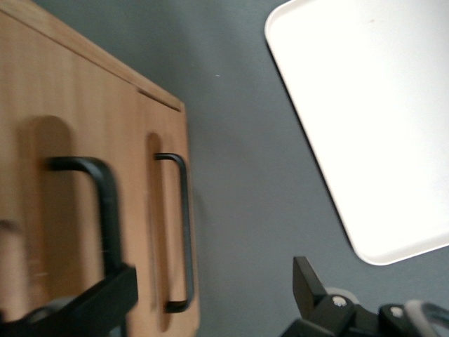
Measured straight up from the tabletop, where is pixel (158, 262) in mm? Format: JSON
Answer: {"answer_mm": 144}
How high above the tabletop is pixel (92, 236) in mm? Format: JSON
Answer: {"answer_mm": 257}
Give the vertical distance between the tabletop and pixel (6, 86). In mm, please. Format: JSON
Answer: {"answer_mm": 299}
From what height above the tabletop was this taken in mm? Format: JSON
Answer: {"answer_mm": 401}
